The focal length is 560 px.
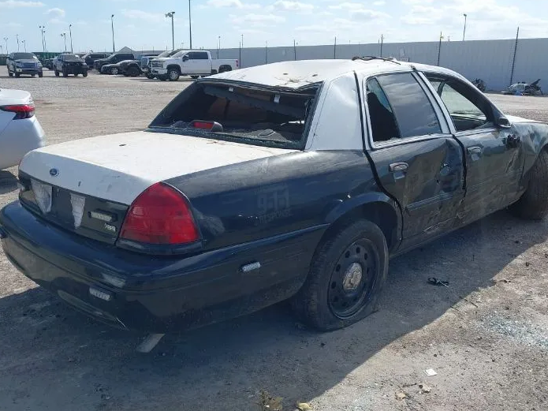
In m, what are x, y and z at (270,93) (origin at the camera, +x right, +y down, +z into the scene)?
(-0.03, -0.76, 3.80)

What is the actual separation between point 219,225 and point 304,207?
1.85 ft

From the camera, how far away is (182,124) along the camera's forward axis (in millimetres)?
4192

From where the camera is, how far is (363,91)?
3.72 metres

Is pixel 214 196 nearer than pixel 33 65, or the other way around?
pixel 214 196

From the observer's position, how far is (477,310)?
3.93 metres

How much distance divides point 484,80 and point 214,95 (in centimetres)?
3516

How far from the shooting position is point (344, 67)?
3.87 meters

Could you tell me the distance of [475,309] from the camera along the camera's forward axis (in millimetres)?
3940

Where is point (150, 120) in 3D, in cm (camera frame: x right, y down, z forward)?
(-324, -223, 1448)

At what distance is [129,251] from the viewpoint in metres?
2.76

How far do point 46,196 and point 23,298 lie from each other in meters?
1.07

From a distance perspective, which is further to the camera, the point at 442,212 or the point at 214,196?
the point at 442,212

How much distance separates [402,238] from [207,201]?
5.50 ft

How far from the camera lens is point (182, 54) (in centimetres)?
3642

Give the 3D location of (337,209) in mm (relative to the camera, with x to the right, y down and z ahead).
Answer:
(374, 23, 3270)

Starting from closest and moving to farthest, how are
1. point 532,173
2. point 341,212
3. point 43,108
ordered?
1. point 341,212
2. point 532,173
3. point 43,108

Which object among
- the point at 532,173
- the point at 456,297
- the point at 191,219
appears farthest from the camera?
the point at 532,173

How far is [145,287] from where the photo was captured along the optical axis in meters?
2.61

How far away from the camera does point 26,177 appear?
11.5 feet

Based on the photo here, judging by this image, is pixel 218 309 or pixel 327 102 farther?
pixel 327 102

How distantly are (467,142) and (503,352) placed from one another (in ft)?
5.52

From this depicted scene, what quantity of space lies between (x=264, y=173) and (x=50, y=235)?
1.26 meters
